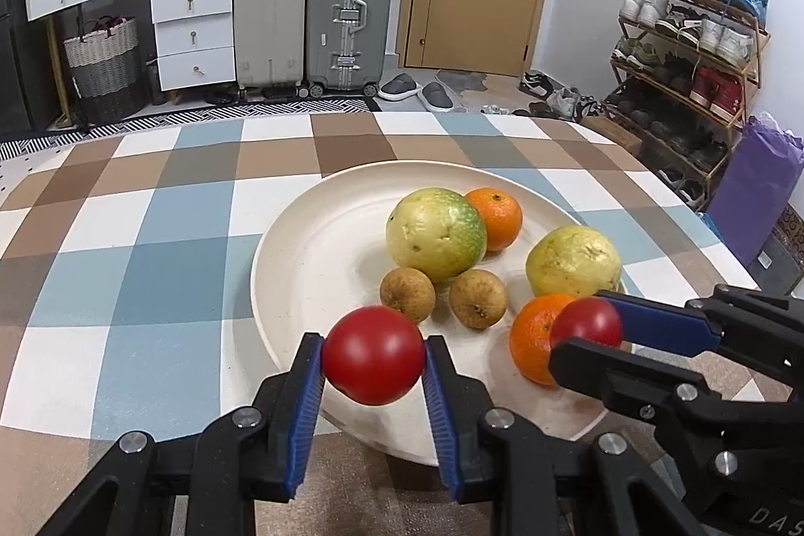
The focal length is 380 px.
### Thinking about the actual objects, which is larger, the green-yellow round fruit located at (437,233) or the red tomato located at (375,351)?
green-yellow round fruit

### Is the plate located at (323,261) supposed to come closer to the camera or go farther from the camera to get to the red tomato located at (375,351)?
closer

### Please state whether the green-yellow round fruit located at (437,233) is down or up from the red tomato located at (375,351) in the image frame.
up

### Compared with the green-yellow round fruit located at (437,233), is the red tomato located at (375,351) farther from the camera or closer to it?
closer

